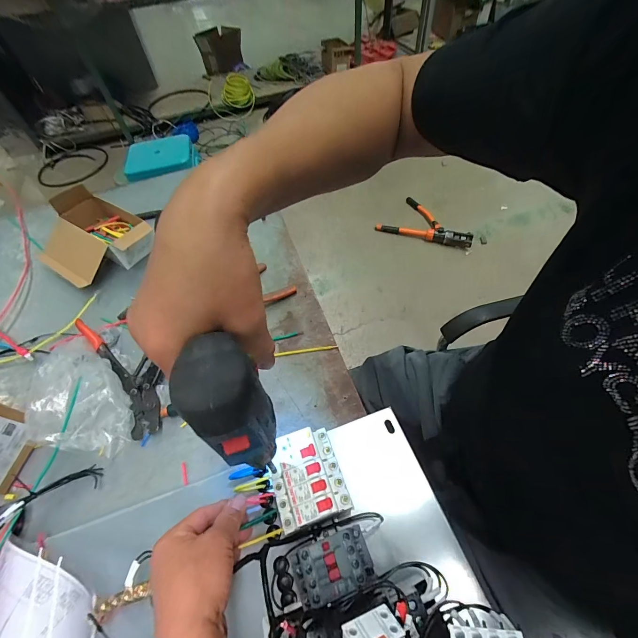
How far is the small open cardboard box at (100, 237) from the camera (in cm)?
66.1
